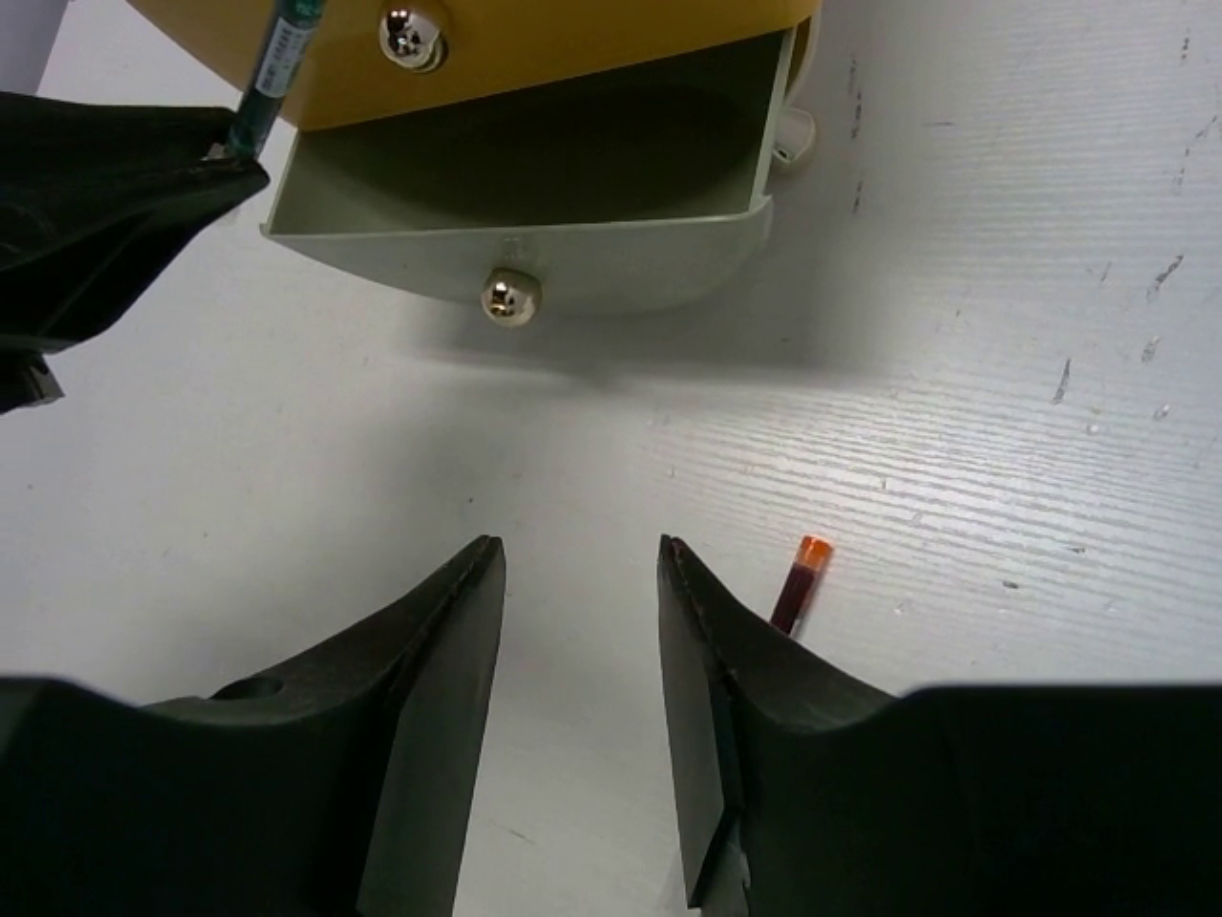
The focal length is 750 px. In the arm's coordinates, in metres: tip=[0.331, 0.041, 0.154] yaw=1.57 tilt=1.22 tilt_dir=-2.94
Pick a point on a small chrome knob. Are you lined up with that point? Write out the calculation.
Small chrome knob: pixel (409, 37)
Where the gripper would land if it went straight down: (782, 613)
Offset right in the picture ≈ -0.061 m
Offset up in the picture ≈ 0.158 m
Picture right, in the arm's axes = (cos(yaw), sin(yaw)) = (cos(1.57), sin(1.57)) = (0.001, 1.000)
Picture up, in the arm's axes = (-sin(yaw), cos(yaw)) = (-1.000, 0.001)
Move = offset right · picture right + offset up · picture up = -0.061 · (0.001, 1.000) + 0.158 · (-1.000, 0.001) = (-0.158, -0.061) m
New position = tip + move = (0.331, 0.041) + (-0.158, -0.061) = (0.173, -0.020) m
Length of the move = √((-0.158)² + (-0.061)²) = 0.169 m
Lined up (within 0.02 m)? 0.169 ≥ 0.02, so no
